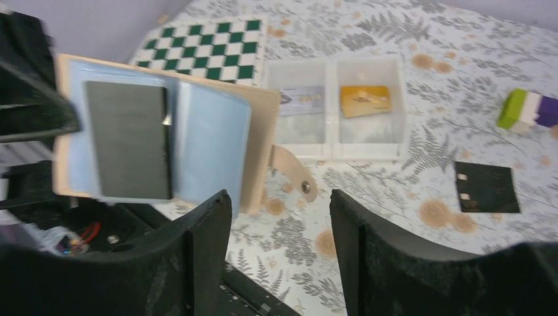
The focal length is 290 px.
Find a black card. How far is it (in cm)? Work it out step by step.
Pixel: (485, 187)
Edges: (456, 187), (514, 187)
Size in pixels = 514 - 456 = 58 px
Actual size ≈ 8.5 cm
Depth = focal length · actual size / size in pixels = 290 · 8.5 / 58 = 42.5 cm
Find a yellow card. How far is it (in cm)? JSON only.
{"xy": [364, 100], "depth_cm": 53.5}
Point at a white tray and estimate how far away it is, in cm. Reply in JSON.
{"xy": [334, 148], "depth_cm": 46.3}
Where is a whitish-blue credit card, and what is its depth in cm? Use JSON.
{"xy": [299, 100], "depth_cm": 55.4}
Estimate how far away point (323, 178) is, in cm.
49.0
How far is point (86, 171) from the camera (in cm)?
20.6
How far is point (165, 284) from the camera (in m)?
0.07
